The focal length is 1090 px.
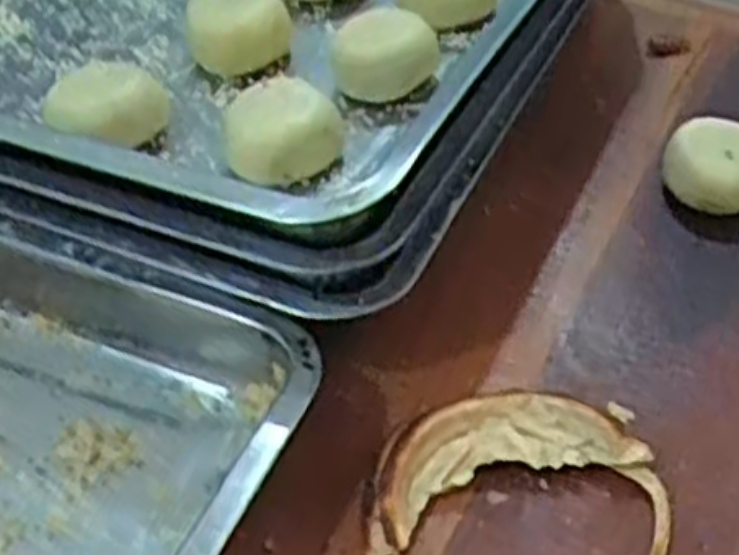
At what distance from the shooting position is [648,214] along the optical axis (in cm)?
56.3

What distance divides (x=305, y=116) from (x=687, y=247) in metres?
0.214

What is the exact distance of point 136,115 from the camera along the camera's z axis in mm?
496

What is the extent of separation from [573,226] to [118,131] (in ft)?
0.747

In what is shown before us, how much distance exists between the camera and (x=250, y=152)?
47.6cm

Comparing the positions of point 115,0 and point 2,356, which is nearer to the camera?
point 2,356

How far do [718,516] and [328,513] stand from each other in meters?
0.160

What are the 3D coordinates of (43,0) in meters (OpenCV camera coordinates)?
(-0.176, -0.150, 0.604)

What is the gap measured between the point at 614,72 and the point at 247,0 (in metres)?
0.215

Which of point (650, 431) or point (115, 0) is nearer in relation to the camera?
point (650, 431)

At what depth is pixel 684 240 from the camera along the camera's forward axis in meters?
0.555

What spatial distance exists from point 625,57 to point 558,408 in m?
0.262

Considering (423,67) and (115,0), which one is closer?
(423,67)

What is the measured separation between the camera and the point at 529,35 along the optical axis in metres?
0.512

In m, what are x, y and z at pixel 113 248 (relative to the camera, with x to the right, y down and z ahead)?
(-0.111, -0.012, 0.481)

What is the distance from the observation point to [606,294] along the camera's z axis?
20.85 inches

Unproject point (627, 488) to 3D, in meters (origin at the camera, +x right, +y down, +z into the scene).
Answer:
(0.107, 0.088, 0.447)

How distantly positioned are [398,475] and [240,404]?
0.080 meters

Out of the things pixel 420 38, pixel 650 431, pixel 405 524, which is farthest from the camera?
pixel 420 38

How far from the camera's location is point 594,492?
448 millimetres

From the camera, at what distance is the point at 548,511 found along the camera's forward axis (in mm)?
445

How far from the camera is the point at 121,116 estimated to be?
0.494 metres

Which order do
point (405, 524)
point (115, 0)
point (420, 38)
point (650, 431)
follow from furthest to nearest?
point (115, 0)
point (420, 38)
point (650, 431)
point (405, 524)
